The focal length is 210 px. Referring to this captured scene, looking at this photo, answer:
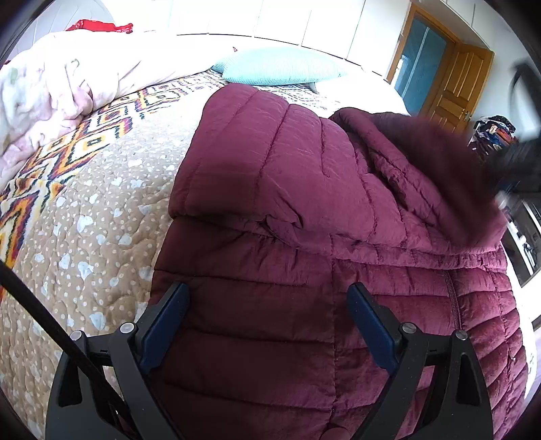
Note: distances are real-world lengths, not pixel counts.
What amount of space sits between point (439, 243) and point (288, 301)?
0.447ft

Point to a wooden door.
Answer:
(456, 84)

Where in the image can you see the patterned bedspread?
[84,210]

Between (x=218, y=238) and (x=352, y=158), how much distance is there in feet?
0.42

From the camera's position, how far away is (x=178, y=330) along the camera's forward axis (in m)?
0.09

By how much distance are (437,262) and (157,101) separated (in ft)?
1.82

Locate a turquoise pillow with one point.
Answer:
(280, 65)

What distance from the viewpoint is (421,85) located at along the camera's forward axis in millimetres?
1917

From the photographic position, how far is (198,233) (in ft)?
0.39

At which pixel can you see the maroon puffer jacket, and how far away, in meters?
(304, 210), 0.118 meters

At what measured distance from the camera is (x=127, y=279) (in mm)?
110

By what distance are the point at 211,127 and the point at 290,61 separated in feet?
1.93

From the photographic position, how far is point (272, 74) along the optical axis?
0.52 metres

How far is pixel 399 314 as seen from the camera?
0.11 metres

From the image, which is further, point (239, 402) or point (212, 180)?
point (212, 180)

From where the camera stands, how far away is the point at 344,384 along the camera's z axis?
0.08m

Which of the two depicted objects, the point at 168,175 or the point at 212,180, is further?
the point at 168,175

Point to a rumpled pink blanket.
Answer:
(43, 101)

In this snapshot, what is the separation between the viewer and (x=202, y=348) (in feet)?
0.28

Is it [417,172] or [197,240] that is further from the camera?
[417,172]

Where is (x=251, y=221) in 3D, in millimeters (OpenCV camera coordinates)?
(-11, -3, 124)

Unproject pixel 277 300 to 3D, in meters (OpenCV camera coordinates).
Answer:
(0.004, 0.040, 0.108)
